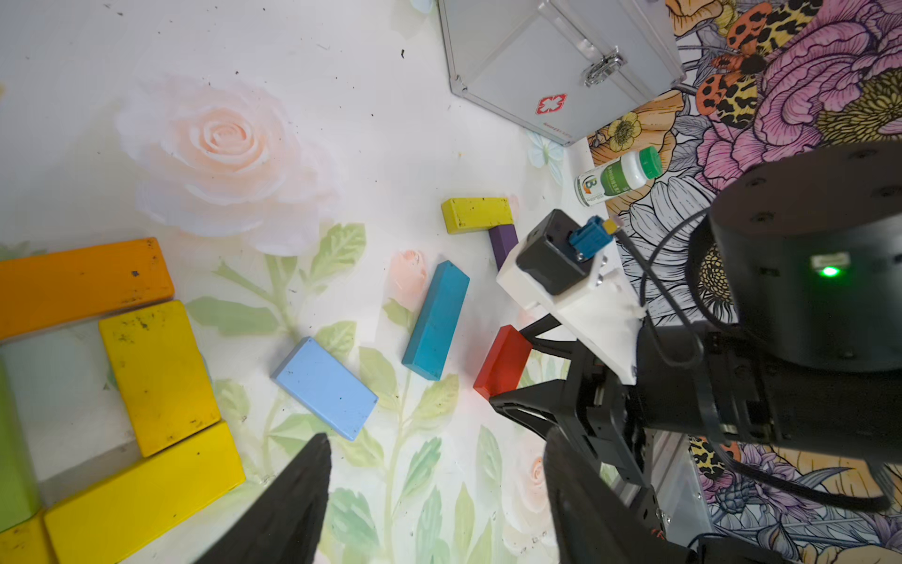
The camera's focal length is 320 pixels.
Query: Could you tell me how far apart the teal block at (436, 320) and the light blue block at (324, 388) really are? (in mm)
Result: Close to 96 mm.
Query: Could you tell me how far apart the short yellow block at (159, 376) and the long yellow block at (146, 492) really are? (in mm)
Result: Close to 45 mm.
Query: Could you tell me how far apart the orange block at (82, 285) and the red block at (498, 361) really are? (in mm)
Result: Close to 246 mm.
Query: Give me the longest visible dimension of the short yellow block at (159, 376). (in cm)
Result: About 5.9 cm, I think.
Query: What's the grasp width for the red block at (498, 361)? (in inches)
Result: 1.4 in
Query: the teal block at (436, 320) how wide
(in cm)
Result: 3.3 cm or so.
